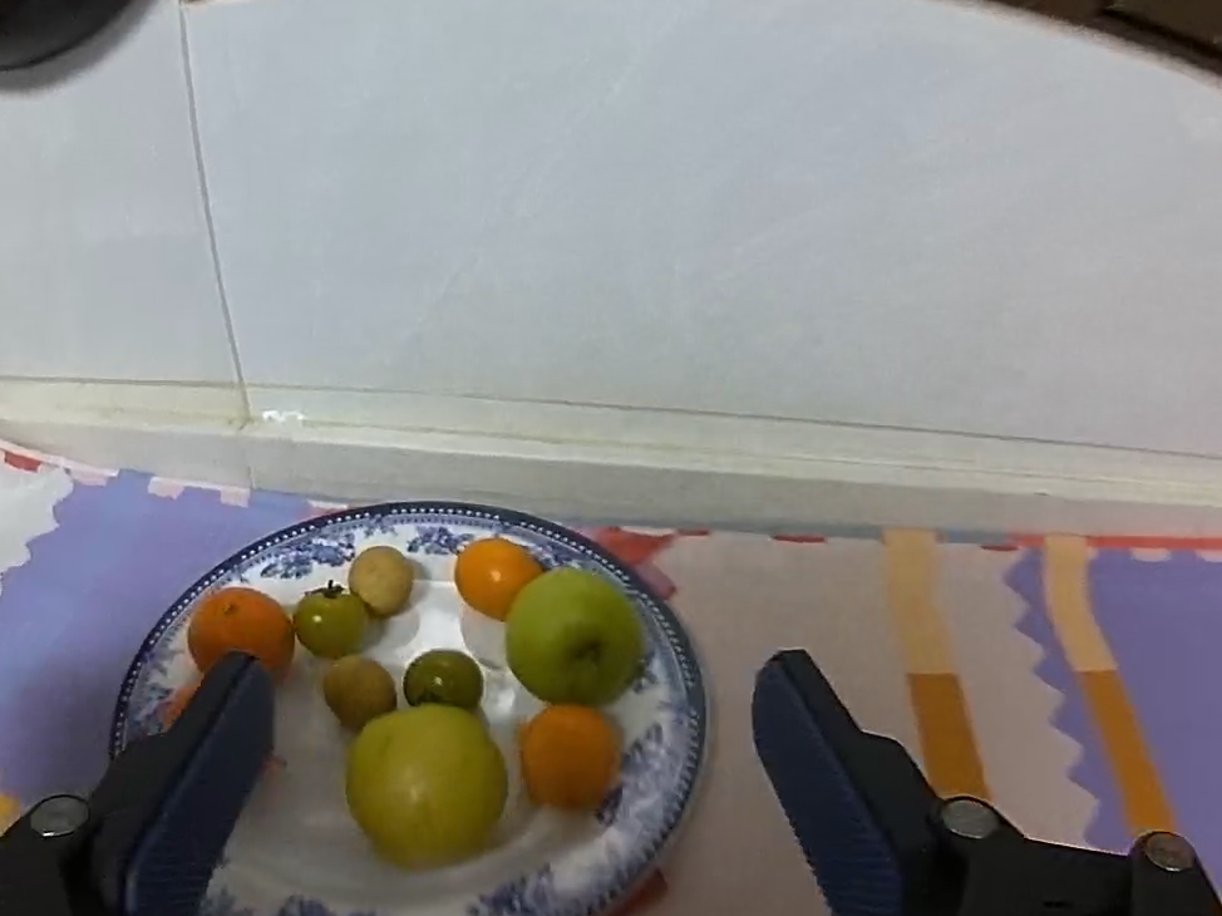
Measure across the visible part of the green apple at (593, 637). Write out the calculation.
True span ≈ 4.7 cm
Edge pixels: (506, 637), (642, 637)
Apparent span = 642 - 506 = 136 px
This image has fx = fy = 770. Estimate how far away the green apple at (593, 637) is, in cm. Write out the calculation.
Distance from the camera = focal length * true span / apparent span = 770 * 4.7 / 136 = 26.6 cm
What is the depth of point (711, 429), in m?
0.332
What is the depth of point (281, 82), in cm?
27.8
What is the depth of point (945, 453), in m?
0.314
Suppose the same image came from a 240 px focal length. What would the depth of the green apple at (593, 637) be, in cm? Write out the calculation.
Distance from the camera = focal length * true span / apparent span = 240 * 4.7 / 136 = 8.3 cm
